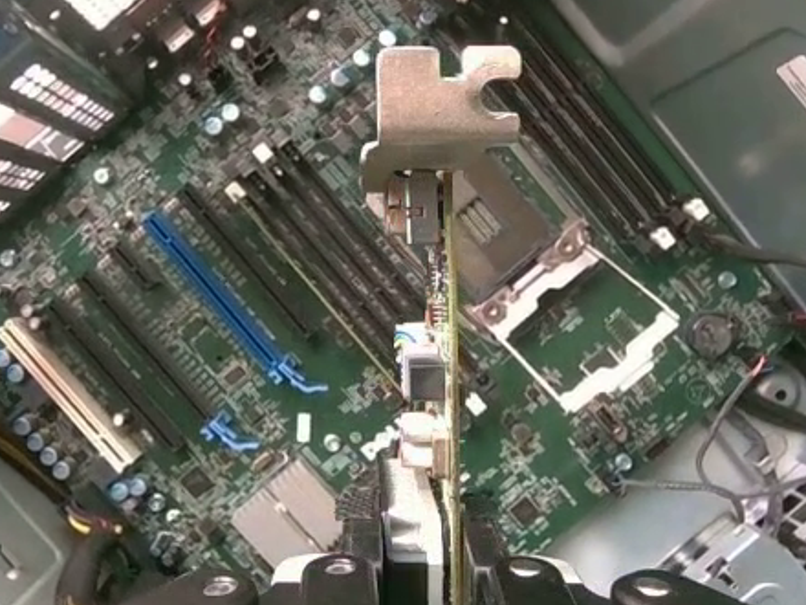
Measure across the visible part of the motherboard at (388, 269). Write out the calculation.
True size ≈ 30.8 cm
Edges: (131, 521), (597, 66)
Apparent size = √((597 − 131)² + (521 − 66)²) = 651 px
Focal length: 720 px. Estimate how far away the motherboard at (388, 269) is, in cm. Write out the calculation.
Depth = focal length × true size / apparent size = 720 × 30.8 / 651 = 34.1 cm
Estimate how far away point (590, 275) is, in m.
0.345
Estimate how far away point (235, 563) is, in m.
0.344
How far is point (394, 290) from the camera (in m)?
0.339
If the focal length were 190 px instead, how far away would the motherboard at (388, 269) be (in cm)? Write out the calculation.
Depth = focal length × true size / apparent size = 190 × 30.8 / 651 = 9.0 cm
